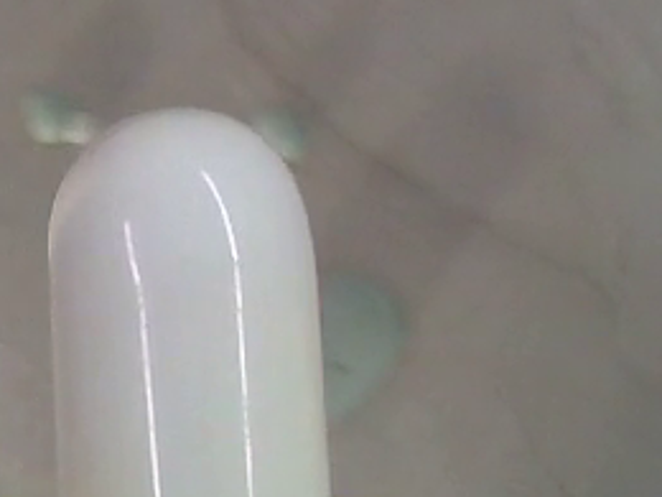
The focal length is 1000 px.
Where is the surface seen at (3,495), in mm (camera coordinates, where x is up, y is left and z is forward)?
(-78, 103, 309)

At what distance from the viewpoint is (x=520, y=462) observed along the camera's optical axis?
34.8cm

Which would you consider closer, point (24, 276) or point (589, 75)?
point (24, 276)

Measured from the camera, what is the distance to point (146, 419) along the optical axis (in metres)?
0.071

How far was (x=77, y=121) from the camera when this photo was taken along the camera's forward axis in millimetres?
360

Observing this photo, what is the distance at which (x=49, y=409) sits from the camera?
323 mm

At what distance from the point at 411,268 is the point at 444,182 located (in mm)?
39

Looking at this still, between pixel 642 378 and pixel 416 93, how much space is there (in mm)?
133

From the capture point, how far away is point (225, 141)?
78 mm

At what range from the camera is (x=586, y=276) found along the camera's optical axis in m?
0.381

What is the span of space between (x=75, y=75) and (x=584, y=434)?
224 millimetres

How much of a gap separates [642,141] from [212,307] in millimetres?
365

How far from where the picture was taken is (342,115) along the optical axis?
0.389 meters

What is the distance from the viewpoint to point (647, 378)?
1.212 ft

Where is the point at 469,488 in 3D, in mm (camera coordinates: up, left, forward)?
(-78, -44, 341)

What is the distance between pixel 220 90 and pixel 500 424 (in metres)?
0.159

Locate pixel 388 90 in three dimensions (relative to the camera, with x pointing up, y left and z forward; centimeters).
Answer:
(6.2, -2.1, 39.7)

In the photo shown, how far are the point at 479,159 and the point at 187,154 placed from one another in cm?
32.5

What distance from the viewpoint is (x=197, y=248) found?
2.87 inches
